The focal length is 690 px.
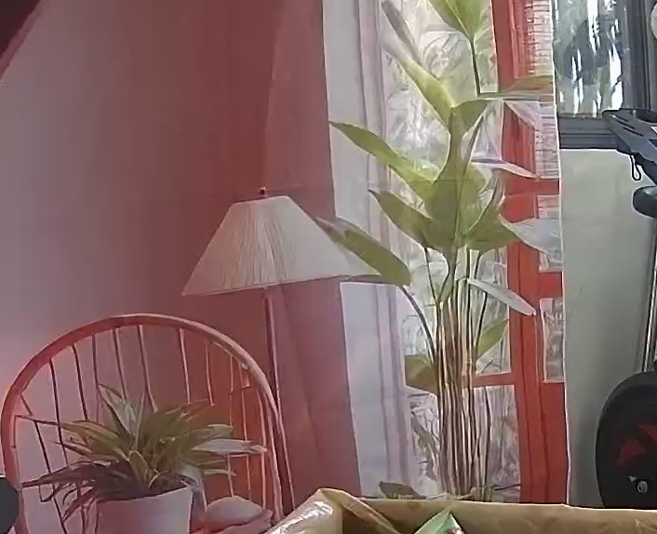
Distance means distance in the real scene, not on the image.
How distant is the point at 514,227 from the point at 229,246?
0.441 meters

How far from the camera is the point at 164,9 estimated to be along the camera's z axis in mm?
871

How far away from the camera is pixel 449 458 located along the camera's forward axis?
1065mm

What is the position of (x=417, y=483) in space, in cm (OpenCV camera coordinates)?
(13.5, 33.8, 104.9)

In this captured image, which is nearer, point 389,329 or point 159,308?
point 159,308

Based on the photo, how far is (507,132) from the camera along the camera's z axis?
3.412ft

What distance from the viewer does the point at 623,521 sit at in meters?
0.384

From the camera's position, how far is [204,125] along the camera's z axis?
0.904 metres

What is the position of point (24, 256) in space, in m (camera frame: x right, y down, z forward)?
(-0.397, -0.028, 0.846)

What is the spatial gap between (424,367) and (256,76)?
1.616 feet

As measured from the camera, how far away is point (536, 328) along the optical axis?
3.581ft

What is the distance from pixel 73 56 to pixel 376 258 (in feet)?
1.686

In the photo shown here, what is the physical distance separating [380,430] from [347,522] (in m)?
0.552

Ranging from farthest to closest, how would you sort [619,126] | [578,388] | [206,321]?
[578,388], [619,126], [206,321]

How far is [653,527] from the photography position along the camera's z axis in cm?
37.3

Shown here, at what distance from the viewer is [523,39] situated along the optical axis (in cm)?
103.4

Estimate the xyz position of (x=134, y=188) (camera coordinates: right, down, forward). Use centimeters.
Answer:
(-25.5, -10.7, 88.4)

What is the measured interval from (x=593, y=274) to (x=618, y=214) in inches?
6.14

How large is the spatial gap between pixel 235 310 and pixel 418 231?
0.287 m

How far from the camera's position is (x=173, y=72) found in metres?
0.885

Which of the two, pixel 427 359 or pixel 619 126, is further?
pixel 619 126

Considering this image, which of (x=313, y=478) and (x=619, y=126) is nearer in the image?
(x=313, y=478)

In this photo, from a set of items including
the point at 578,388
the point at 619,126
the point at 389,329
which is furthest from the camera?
the point at 578,388
